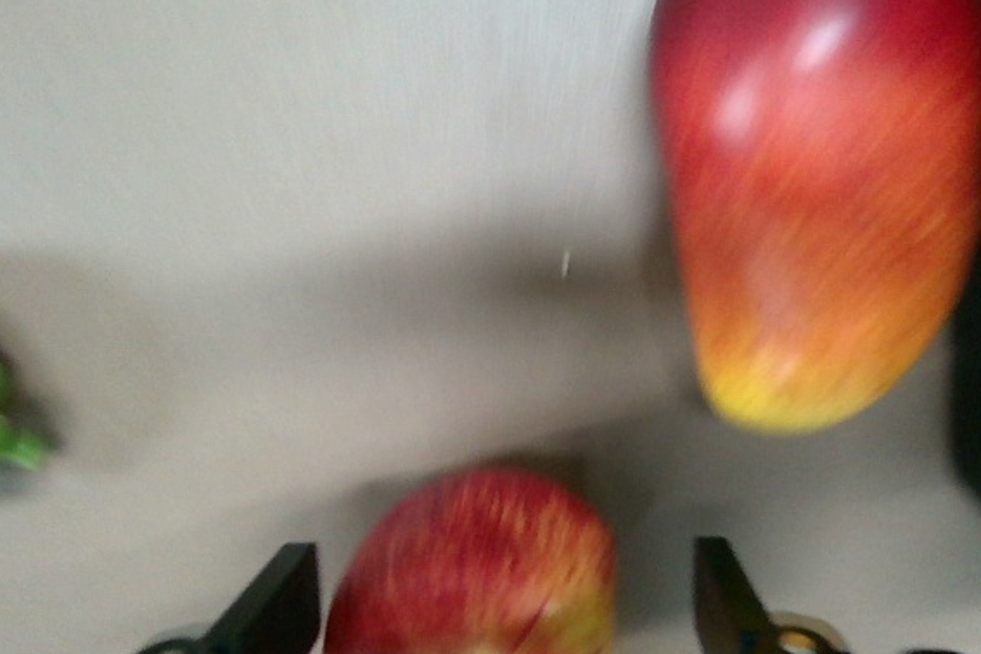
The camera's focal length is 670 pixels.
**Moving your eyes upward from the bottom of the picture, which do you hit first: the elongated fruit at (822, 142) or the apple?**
the apple

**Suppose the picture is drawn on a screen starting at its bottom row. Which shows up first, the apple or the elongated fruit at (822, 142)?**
the apple

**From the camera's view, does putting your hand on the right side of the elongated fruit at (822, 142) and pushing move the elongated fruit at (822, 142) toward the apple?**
yes

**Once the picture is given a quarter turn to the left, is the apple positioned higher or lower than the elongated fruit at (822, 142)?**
lower

